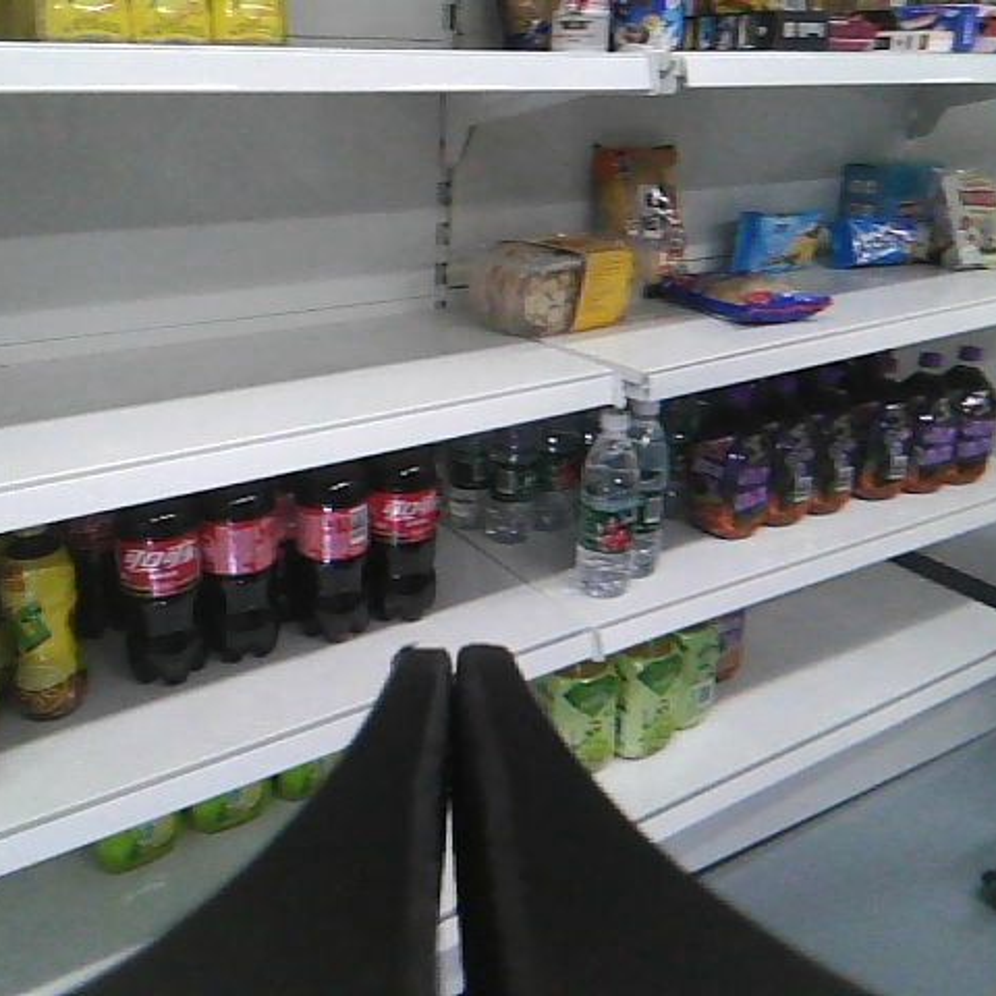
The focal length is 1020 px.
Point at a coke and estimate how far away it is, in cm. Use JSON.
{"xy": [158, 571], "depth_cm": 97.3}
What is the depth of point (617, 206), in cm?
132.4
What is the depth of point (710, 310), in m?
1.24
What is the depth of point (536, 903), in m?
0.07
